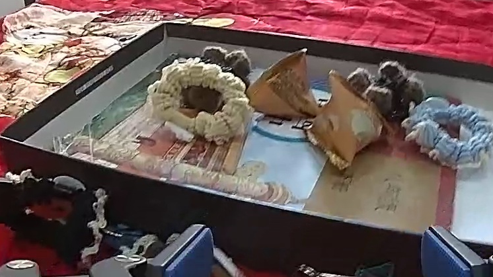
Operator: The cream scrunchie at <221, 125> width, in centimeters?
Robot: Something like 6.8 cm.
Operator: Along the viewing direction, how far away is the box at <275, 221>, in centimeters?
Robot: I'd estimate 22.2 cm.
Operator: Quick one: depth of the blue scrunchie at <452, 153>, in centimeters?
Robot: It's roughly 30.9 cm from the lens.
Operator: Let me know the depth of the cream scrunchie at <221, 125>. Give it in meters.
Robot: I'd say 0.323 m.
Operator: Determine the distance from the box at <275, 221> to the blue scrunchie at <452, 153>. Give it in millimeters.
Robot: The distance is about 139 mm.
